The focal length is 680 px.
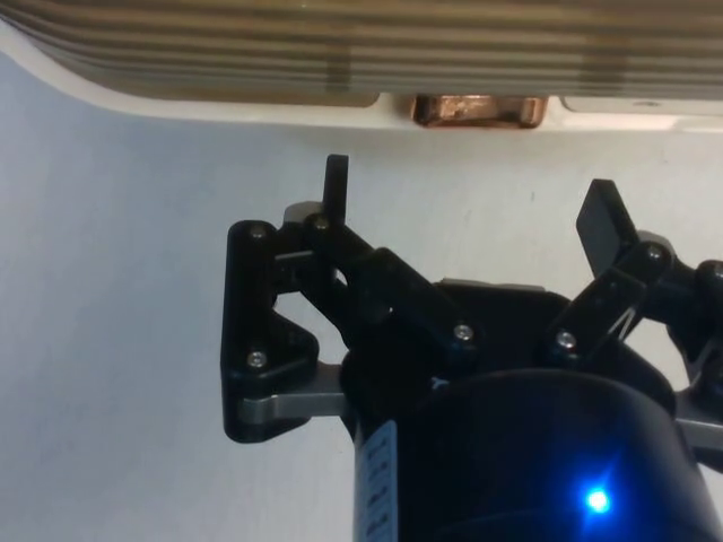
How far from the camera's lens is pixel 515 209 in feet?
1.311

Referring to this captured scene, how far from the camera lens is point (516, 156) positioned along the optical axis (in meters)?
0.388

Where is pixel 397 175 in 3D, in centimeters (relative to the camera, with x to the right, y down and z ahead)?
(1.9, -6.1, 39.0)

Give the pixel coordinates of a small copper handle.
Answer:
[475, 110]

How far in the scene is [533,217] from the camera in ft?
1.318

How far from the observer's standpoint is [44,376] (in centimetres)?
43.1

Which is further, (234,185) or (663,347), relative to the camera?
(663,347)

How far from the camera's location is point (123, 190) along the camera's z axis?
0.388 metres

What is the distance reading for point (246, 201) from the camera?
0.393 metres

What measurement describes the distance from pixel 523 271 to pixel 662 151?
0.101 meters

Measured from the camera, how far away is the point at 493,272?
41.4 cm

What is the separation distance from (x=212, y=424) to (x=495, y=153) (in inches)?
9.71

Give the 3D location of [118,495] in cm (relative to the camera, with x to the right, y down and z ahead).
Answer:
(-16.6, 14.3, 46.8)

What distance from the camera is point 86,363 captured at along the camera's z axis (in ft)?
1.406

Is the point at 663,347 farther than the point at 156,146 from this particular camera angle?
Yes

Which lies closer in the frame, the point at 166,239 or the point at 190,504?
the point at 166,239

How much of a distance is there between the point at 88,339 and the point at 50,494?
0.123 meters

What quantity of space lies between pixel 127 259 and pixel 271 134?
114mm
